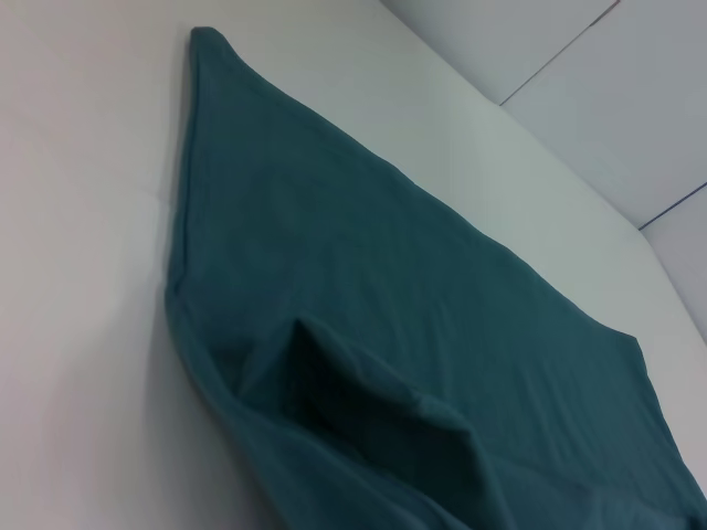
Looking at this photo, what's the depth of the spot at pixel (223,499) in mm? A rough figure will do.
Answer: approx. 241mm
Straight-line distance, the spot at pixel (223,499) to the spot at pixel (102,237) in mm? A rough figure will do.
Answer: approx. 114mm
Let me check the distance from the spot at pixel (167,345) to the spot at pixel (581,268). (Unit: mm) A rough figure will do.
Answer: approx. 576mm
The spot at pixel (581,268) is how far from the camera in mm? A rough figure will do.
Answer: approx. 738mm
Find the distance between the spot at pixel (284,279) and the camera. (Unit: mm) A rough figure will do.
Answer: approx. 342mm
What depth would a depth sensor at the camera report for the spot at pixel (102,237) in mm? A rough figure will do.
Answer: approx. 274mm
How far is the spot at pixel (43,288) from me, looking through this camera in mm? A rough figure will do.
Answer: approx. 240mm
